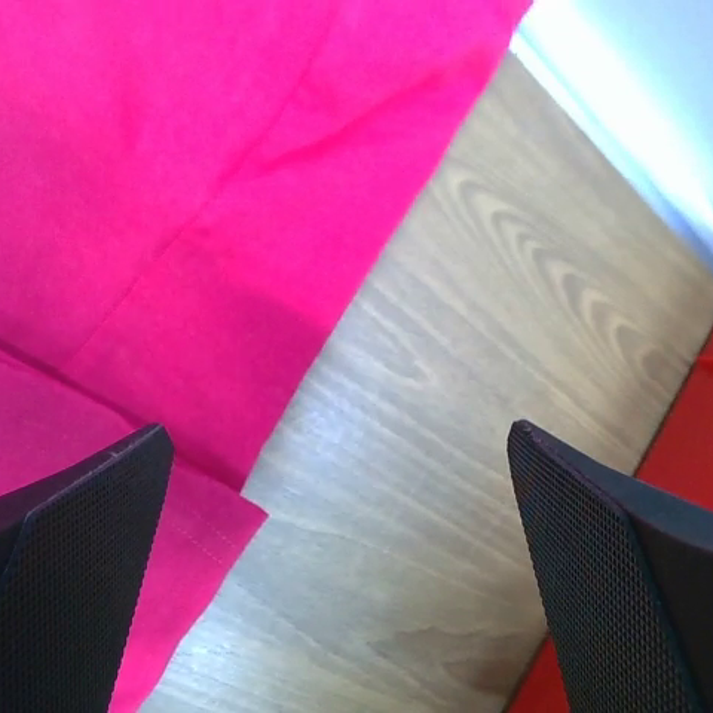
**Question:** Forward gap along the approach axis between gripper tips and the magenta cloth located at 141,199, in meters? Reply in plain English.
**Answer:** Ignoring sideways offset, the magenta cloth located at 141,199 is ahead of the fingertips along the approach axis by 0.080 m.

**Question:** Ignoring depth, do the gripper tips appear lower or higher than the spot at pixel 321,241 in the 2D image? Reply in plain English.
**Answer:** In the 2D image, the gripper tips appear lower than the spot at pixel 321,241.

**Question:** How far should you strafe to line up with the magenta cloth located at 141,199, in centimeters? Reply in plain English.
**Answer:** The lateral move that lines the hand up with the magenta cloth located at 141,199 is 6.3 cm to the left.

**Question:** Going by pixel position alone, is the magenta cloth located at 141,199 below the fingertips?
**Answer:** No.

